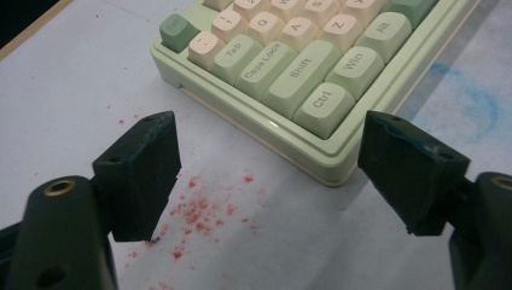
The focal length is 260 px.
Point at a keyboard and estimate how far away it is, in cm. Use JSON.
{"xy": [289, 64], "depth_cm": 12.9}
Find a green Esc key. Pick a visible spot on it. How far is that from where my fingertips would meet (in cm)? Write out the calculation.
Where the fingertips would meet: pixel (267, 133), depth ≈ 10.8 cm
Green Esc key: pixel (178, 32), depth ≈ 15.1 cm
Forward = object depth − fingertip depth = 15.1 − 10.8 = 4.3 cm
Right of the fingertips ≈ -5.0 cm
Down from the fingertips ≈ -6.1 cm
Straight-line distance = √(forward² + right² + down²) = √(4.3² + (-5.0)² + (-6.1)²) = 9.0 cm
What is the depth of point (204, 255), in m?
0.12
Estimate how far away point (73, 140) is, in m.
0.19
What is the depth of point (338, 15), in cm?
12.9
